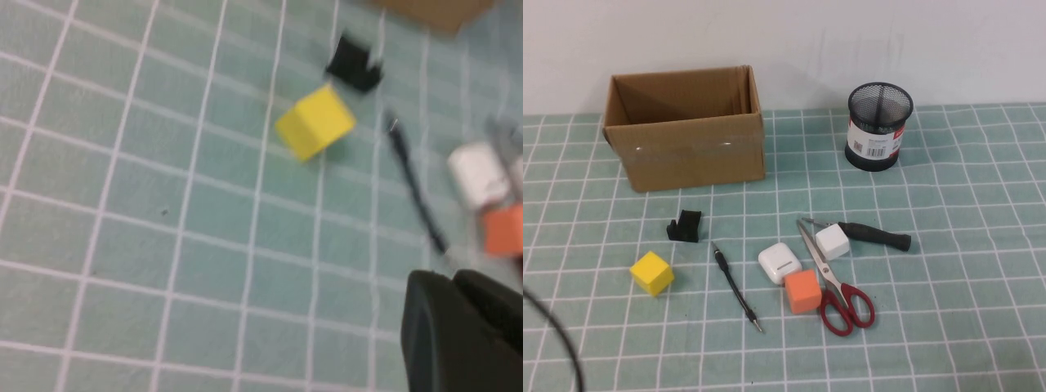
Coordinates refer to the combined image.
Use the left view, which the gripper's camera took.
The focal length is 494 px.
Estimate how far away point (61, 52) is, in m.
0.323
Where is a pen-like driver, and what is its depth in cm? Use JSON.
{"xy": [413, 192], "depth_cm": 41.7}
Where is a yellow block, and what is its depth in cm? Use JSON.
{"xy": [314, 123], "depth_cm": 34.7}
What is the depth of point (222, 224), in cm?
33.5
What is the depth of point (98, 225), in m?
0.300
